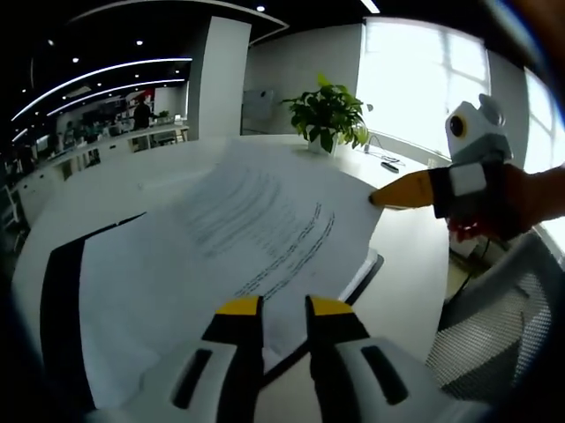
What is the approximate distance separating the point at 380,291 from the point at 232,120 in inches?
119.31

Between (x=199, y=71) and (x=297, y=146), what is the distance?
236.9 cm

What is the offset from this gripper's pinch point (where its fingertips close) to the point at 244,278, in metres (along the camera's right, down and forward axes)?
(-0.044, 0.009, 0.061)

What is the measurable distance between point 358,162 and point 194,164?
2.199 feet

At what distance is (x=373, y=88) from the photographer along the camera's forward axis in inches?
69.50

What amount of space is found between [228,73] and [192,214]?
2879 millimetres

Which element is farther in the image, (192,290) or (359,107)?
(359,107)

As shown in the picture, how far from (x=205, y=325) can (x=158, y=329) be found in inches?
1.87

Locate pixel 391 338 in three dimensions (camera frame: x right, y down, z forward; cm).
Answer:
(10.5, 12.6, 12.8)

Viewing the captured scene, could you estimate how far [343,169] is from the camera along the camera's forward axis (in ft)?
2.05

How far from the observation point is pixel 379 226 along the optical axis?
0.31 m

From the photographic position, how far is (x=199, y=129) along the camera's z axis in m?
2.30

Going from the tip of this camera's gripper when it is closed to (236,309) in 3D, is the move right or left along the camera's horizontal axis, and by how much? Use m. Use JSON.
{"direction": "left", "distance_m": 0.029}

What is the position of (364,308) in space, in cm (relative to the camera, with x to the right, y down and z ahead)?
(8.4, 10.3, 16.4)

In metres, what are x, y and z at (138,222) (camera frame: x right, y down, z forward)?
(-0.241, 0.018, 0.236)

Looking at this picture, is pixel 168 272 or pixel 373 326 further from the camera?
pixel 168 272

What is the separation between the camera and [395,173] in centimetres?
72.4

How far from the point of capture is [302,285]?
17.3 centimetres

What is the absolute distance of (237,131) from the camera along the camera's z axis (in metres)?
2.79

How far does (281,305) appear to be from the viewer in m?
0.15

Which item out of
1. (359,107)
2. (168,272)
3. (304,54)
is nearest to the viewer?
(168,272)

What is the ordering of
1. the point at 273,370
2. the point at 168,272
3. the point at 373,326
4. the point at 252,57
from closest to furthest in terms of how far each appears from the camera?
the point at 273,370 < the point at 373,326 < the point at 168,272 < the point at 252,57

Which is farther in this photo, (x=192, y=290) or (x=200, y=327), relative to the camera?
(x=192, y=290)

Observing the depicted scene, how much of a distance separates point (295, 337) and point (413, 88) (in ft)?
8.26

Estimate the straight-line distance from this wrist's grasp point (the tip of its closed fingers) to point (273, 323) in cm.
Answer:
4.5

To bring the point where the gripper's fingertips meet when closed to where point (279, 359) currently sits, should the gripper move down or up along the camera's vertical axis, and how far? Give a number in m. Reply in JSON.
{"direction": "down", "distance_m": 0.057}

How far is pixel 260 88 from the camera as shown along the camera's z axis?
9.805ft
